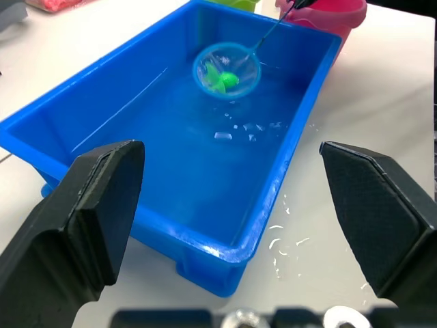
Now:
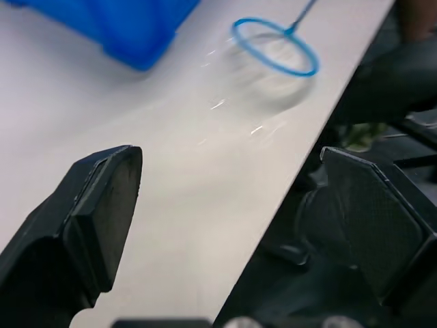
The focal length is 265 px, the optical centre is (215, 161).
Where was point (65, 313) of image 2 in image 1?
on the gripper
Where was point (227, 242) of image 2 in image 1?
out of view
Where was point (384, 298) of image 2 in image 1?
on the gripper
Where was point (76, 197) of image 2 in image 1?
on the gripper
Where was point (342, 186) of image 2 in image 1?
on the gripper
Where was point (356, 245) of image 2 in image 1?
on the gripper
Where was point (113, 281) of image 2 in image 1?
on the gripper
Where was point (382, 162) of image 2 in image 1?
on the gripper
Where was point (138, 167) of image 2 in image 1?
on the gripper
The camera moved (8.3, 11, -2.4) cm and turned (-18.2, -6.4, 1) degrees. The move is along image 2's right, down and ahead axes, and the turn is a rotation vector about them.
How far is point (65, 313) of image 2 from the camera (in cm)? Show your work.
In image 1: it moves with the camera, so can't triangulate
Depth by eye ≈ 5.8 cm
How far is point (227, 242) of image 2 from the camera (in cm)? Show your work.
In image 1: out of view, so can't triangulate
Depth by eye ≈ 16.0 cm
